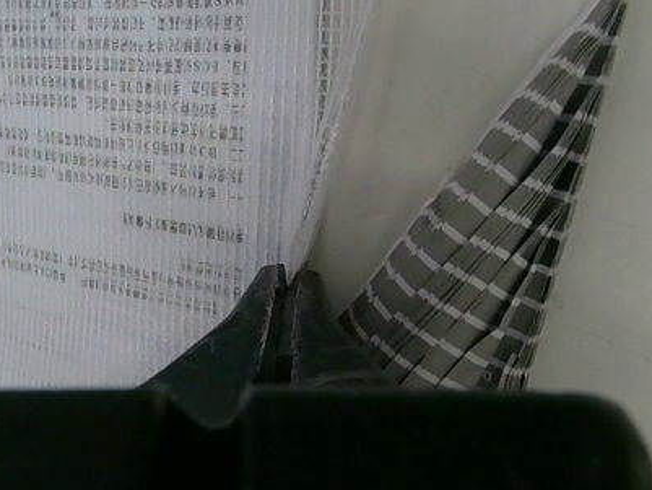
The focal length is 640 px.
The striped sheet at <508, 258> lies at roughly thirteen centimetres from the camera.
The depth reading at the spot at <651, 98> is twelve centimetres.
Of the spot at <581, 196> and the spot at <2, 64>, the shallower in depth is the spot at <581, 196>.
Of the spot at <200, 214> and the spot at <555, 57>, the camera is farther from the spot at <200, 214>.
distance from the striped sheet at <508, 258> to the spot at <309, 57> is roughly six centimetres
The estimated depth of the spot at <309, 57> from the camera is fourteen centimetres.
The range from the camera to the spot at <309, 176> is fifteen centimetres.
